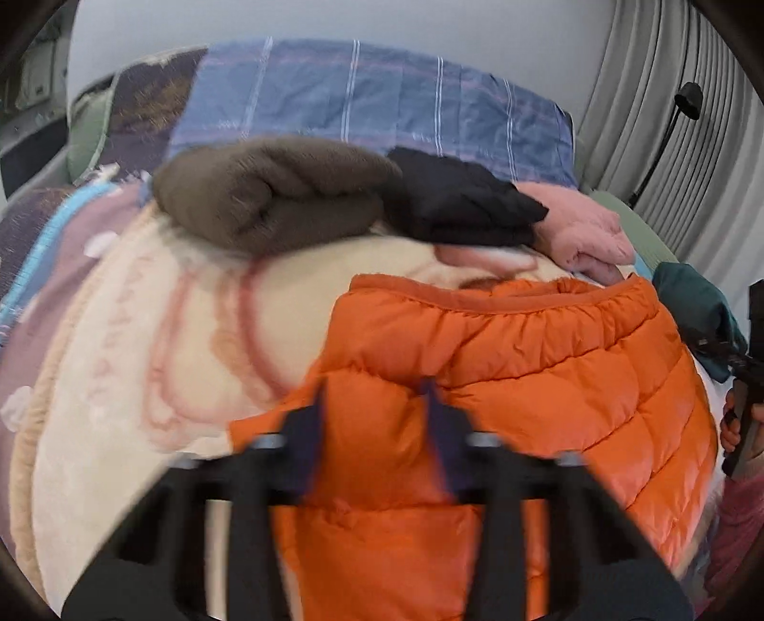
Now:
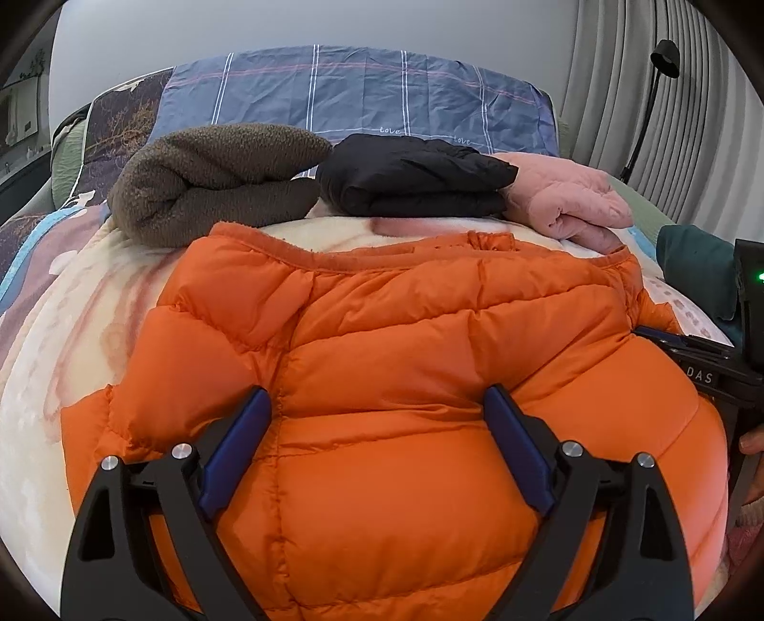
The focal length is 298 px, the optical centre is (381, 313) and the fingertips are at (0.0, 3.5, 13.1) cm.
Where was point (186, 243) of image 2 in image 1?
[274, 251]
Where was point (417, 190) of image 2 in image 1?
[469, 222]
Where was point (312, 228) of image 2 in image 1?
[389, 250]
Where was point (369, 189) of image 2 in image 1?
[432, 218]
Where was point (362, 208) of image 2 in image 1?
[425, 234]
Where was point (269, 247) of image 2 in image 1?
[420, 293]
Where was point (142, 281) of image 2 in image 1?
[238, 287]
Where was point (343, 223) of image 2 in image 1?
[412, 247]
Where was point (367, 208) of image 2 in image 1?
[429, 234]
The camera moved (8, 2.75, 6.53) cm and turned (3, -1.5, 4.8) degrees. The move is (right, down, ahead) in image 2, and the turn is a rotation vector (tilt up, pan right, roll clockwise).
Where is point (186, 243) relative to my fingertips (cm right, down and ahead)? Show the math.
In image 1: (274, 251)
Lens distortion: too large to triangulate
Depth by eye ~ 24.0 cm
Right of the camera ~ -19.1 cm
Down from the camera ~ -6.8 cm
From the fingertips = (right, down, depth) - fingertips = (-19.1, -6.8, 24.0) - (0.0, 3.5, 13.1) = (-19.1, -10.3, 10.9) cm
Between the fingers? no
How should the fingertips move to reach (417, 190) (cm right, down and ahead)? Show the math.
In image 1: (469, 222)
Lens distortion: too large to triangulate
Depth by eye ~ 31.9 cm
Right of the camera ~ 4.2 cm
Down from the camera ~ -14.1 cm
From the fingertips = (right, down, depth) - fingertips = (4.2, -14.1, 31.9) - (0.0, 3.5, 13.1) = (4.2, -17.6, 18.8) cm
Between the fingers? no
